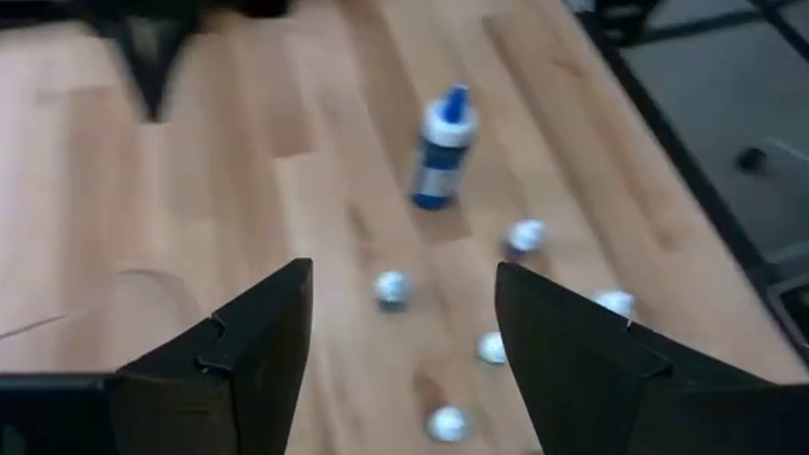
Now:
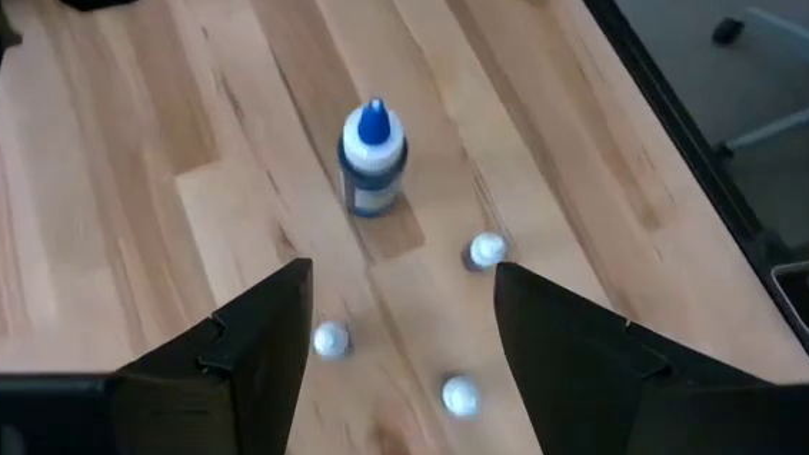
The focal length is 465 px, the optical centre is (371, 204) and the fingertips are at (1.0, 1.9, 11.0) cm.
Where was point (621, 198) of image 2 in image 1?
[641, 223]
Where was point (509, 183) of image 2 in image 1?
[546, 201]
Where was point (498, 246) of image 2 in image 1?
[538, 241]
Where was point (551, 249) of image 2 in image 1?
[576, 255]
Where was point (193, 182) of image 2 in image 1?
[289, 165]
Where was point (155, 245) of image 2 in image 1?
[252, 209]
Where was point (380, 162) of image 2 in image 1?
[454, 139]
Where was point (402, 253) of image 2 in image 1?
[452, 240]
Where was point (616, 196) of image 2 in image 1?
[638, 222]
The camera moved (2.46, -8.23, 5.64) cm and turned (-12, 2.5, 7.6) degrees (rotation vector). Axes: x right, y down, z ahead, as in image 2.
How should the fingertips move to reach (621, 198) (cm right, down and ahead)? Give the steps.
In image 1: (641, 223)
Lens distortion: small
With the camera's turn undone = (641, 223) rotated by (12, -2.5, -7.6) degrees = (614, 91)
Shift in y = 91 - 198 = -107 px
Pixels from centre = 91 - 204 = -113 px
Depth = (focal length * move down - pixels from centre * move ahead) / shift = (465 * (-8.23) - (-113) * 5.64) / (-107) = (-3826.95 - (-637.32)) / (-107) = -3189.63 / (-107) = 29.8 cm
Right of the camera ~ 16.2 cm
Down from the camera ~ -0.4 cm
From the fingertips = (right, down, depth) - fingertips = (16.2, -0.4, 29.8) - (1.0, 1.9, 11.0) = (15.2, -2.3, 18.8) cm
If I closed now, would that point be between the fingertips? no
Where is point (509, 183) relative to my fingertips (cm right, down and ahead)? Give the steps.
In image 1: (546, 201)
Lens distortion: small
With the camera's turn undone = (546, 201) rotated by (12, -2.5, -7.6) degrees = (519, 81)
Shift in y = 81 - 183 = -102 px
Pixels from centre = 81 - 204 = -123 px
Depth = (focal length * move down - pixels from centre * move ahead) / shift = (465 * (-8.23) - (-123) * 5.64) / (-102) = (-3826.95 - (-693.72)) / (-102) = -3133.23 / (-102) = 30.7 cm
Right of the camera = (x - centre x) * depth / focal length = (509 - 371) * 30.7 / 465 = 9.1 cm
Down from the camera = (y - centre y) * depth / focal length = (183 - 204) * 30.7 / 465 = -1.4 cm
From the fingertips = (right, down, depth) - fingertips = (9.1, -1.4, 30.7) - (1.0, 1.9, 11.0) = (8.1, -3.3, 19.7) cm
If I closed now, would that point be between the fingertips? no
